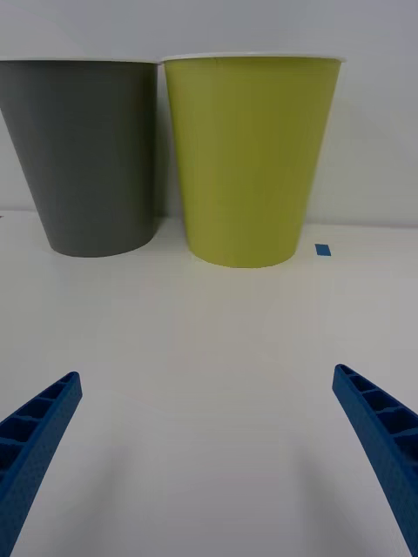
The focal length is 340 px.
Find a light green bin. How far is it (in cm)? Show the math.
Position in the image: (248, 157)
Edge pixels: (252, 57), (252, 267)
Size in pixels = 267 - 57 = 210 px
True size ≈ 22.6 cm
Distance = focal length × true size / size in pixels = 340 × 22.6 / 210 = 36.6 cm
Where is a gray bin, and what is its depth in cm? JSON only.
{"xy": [91, 157], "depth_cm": 38.9}
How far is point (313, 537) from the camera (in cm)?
17.8
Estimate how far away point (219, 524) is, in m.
0.183
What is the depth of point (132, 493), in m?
0.198
